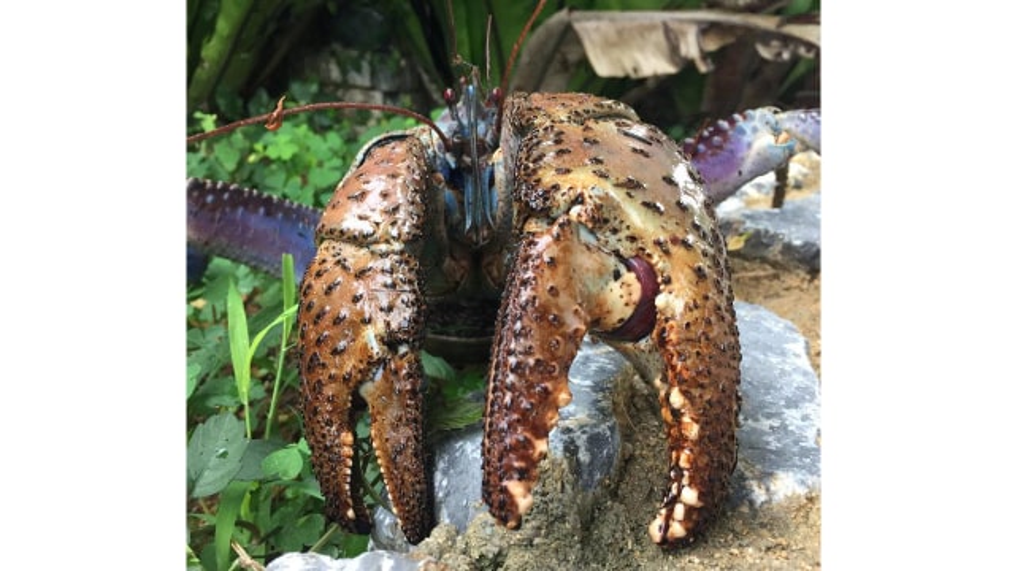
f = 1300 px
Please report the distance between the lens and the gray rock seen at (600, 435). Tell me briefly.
0.546 meters from the camera.
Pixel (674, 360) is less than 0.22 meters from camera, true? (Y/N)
N.
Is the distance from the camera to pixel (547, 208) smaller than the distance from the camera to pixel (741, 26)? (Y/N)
Y.
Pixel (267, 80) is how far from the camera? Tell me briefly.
0.815 meters.
